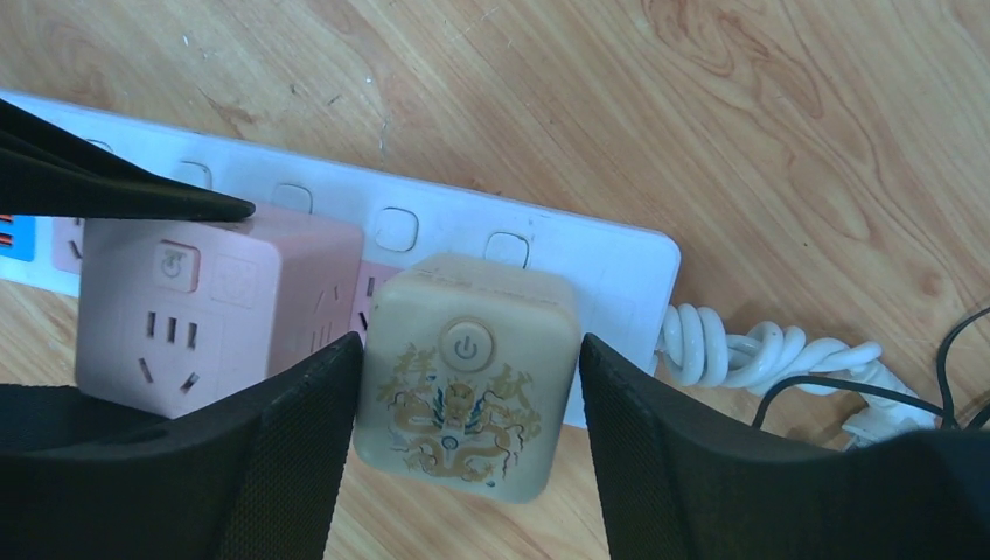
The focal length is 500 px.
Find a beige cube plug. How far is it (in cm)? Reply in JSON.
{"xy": [472, 347], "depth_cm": 12.8}
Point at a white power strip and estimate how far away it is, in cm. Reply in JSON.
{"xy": [424, 218], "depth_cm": 18.4}
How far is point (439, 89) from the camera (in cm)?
20.4
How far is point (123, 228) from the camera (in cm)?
13.5
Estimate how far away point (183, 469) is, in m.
0.064
